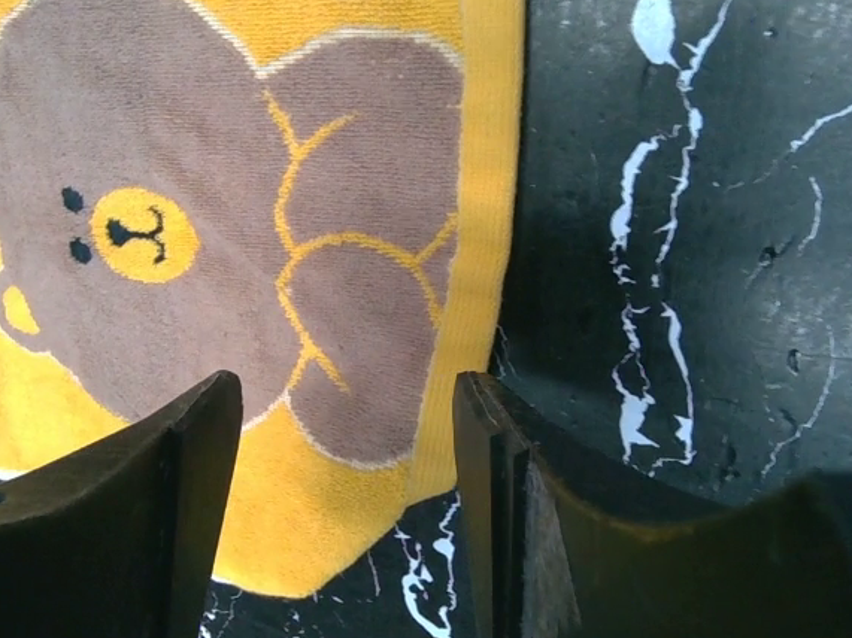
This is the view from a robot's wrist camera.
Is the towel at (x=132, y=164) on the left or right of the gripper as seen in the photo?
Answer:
left
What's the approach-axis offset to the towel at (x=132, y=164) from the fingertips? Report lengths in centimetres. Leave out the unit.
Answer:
9.2
